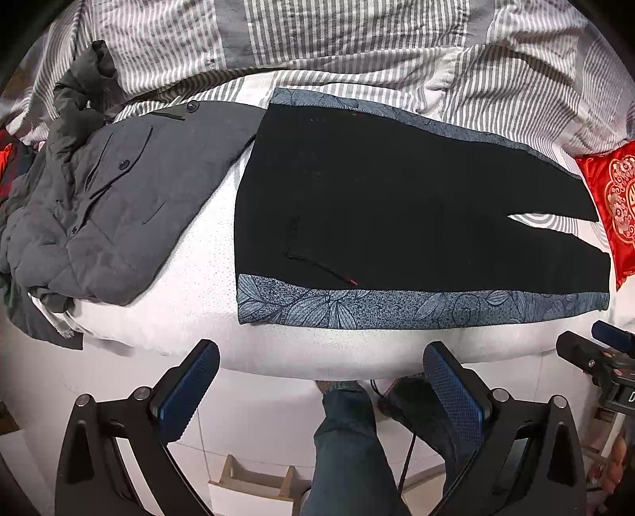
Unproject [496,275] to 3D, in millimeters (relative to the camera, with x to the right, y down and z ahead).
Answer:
(265, 10, 292)

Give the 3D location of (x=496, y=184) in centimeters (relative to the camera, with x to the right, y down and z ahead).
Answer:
(30.5, -14.4, 31.6)

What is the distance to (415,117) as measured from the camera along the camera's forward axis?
1.085ft

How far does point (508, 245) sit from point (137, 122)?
0.691 m

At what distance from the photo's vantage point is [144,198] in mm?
288

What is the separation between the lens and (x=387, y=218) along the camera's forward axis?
290 mm

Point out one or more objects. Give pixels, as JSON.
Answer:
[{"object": "grey jacket", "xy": [99, 206]}, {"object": "striped duvet", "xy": [337, 35]}, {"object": "red embroidered cushion", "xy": [614, 206]}]

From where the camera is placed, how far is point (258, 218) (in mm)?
280

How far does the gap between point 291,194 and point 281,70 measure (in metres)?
0.258

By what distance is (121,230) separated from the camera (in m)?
0.280

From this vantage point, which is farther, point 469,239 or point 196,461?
point 196,461

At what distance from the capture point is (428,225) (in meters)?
0.294

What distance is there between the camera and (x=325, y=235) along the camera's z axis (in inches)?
11.07

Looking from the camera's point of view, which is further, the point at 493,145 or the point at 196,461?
the point at 196,461

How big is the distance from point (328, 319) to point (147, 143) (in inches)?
16.01

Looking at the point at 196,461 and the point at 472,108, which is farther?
the point at 196,461

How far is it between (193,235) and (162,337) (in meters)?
0.151

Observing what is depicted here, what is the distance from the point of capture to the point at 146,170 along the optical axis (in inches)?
11.56
